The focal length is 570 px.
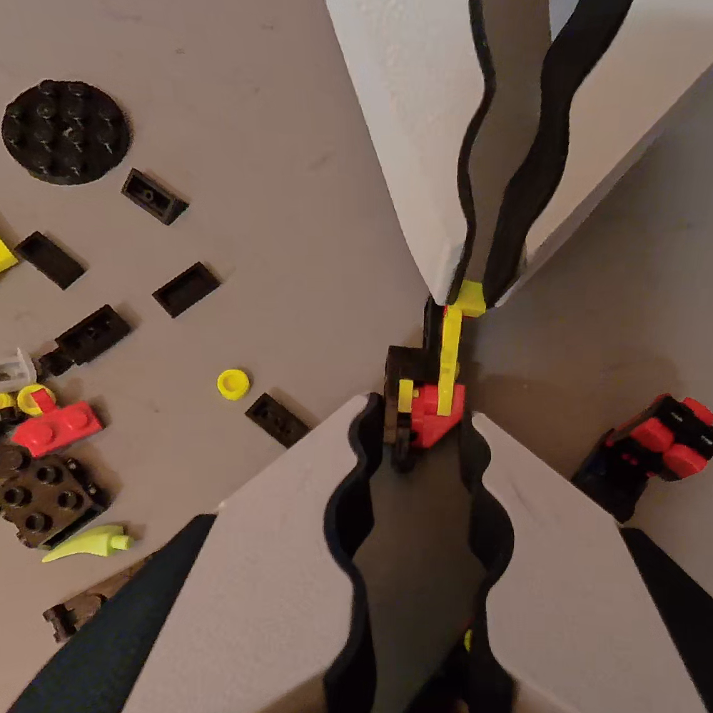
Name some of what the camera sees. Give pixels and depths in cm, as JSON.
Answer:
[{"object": "small assembly", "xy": [425, 407], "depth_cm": 14.0}, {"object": "finished sub-build", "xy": [655, 445], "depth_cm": 12.0}]

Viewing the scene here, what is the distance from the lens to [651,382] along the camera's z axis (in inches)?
6.38

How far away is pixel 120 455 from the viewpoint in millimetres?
153

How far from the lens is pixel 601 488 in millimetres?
137

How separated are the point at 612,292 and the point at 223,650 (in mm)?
153

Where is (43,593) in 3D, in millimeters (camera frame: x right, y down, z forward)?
(-73, 58, 139)

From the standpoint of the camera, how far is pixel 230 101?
7.81 inches

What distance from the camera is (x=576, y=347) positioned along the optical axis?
16.7cm

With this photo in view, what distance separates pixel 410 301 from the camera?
17.2cm

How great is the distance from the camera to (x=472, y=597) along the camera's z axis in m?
0.137

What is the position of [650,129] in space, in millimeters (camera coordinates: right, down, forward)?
(50, -37, 100)

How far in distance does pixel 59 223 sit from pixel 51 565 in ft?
0.306

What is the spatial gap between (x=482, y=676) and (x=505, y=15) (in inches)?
8.55

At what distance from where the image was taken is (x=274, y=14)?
21.3 centimetres

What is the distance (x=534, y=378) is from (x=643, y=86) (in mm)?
83
